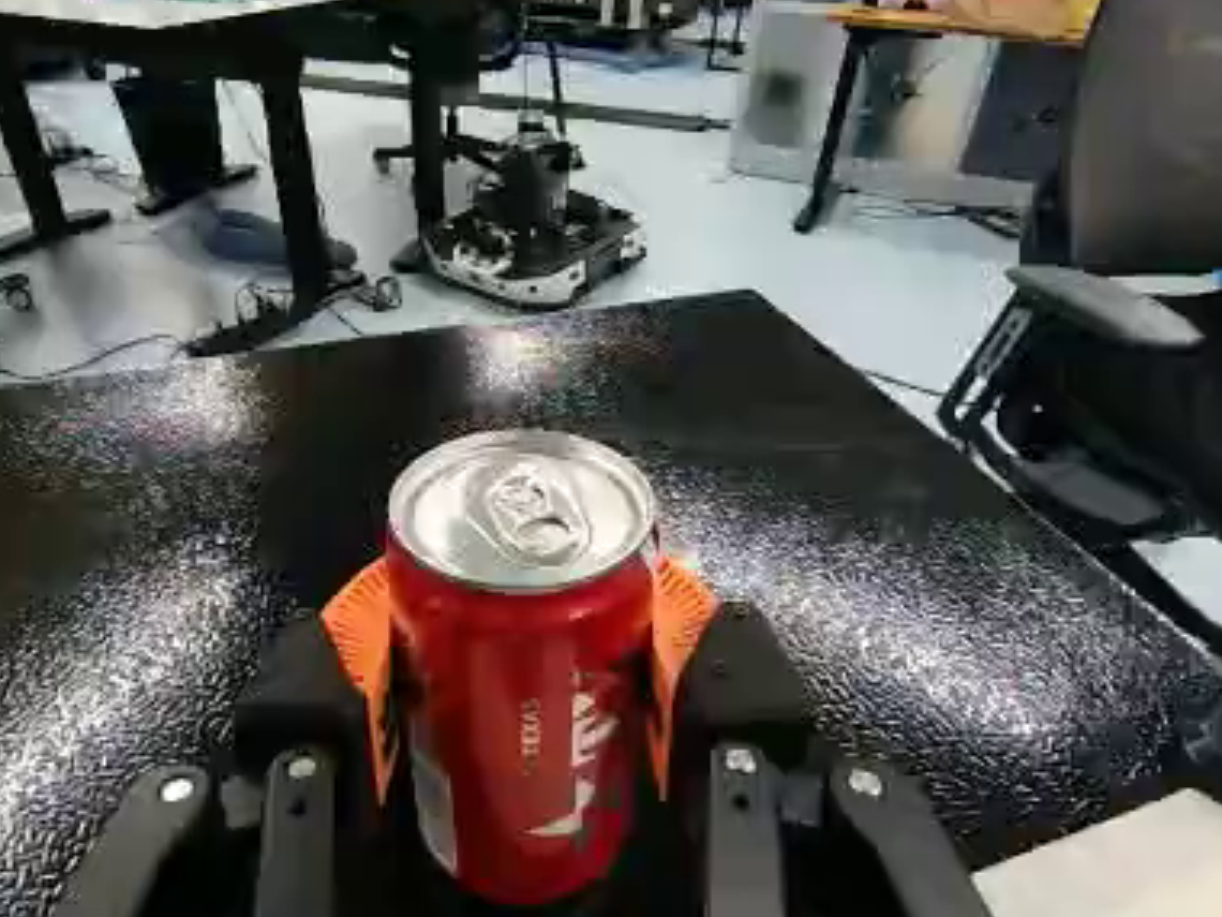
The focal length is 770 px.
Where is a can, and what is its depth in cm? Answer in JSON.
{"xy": [525, 529], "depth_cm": 16.1}
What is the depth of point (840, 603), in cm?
27.8
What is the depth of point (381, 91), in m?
4.510
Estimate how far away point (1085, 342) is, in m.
1.081
